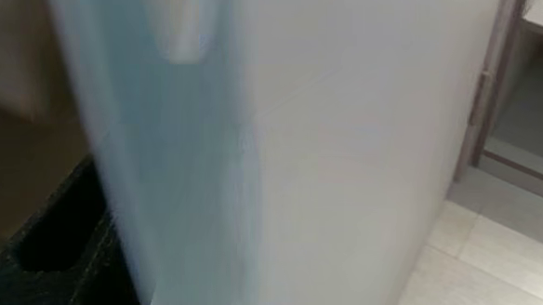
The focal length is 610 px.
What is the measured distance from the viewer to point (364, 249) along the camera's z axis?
0.704 m

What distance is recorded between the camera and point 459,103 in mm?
968

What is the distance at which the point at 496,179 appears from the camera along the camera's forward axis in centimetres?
120.0

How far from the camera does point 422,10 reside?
559 millimetres

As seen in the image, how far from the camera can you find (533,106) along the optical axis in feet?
4.154
